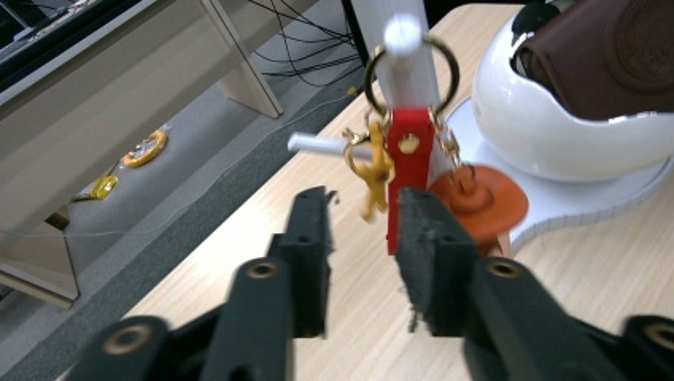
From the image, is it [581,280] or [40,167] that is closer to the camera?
[581,280]

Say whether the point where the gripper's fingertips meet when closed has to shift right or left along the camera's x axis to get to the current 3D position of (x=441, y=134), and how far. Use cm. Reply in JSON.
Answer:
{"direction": "right", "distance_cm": 3.1}

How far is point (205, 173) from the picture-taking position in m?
1.65

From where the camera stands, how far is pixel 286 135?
5.268 ft

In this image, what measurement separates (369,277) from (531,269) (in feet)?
0.38

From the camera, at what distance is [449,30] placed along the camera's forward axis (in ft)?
1.52

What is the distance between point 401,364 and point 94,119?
1419mm

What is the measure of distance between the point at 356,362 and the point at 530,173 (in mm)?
179

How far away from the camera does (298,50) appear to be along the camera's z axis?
6.961 ft

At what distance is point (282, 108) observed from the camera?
1742mm

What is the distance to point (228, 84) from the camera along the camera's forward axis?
1897 mm

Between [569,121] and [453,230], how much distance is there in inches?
6.13

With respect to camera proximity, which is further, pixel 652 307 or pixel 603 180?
pixel 603 180

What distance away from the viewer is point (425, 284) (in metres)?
0.08

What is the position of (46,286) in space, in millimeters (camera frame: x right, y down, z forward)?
(-1096, 362, 1293)

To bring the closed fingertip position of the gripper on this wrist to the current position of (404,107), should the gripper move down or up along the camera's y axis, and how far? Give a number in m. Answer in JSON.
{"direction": "up", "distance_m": 0.038}

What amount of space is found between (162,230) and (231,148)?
1.647 ft

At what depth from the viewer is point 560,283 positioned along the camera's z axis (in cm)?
22.3

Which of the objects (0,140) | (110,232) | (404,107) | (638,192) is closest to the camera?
(404,107)

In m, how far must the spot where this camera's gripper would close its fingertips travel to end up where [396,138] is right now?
0.04

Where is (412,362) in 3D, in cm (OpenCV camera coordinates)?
(5.0, 11.3, 22.6)

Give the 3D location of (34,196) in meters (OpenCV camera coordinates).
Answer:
(-1.096, 0.019, 1.238)

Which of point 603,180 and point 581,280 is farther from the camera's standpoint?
point 603,180

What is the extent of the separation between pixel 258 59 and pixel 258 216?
2.08 meters

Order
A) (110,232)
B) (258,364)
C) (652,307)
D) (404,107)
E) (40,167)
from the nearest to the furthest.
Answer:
(258,364) → (404,107) → (652,307) → (40,167) → (110,232)

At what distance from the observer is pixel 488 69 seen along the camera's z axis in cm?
22.4

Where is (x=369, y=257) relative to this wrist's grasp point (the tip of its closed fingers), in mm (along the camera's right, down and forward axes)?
(18, 49, 174)
